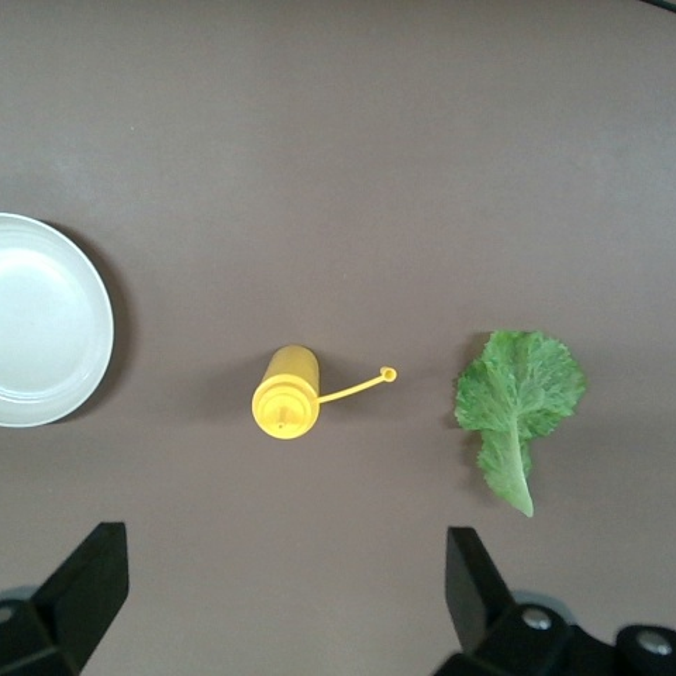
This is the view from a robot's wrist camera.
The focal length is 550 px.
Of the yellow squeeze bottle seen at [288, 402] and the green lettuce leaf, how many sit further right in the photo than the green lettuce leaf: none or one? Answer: none
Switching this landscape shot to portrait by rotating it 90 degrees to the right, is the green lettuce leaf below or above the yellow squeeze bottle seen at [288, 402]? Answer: below
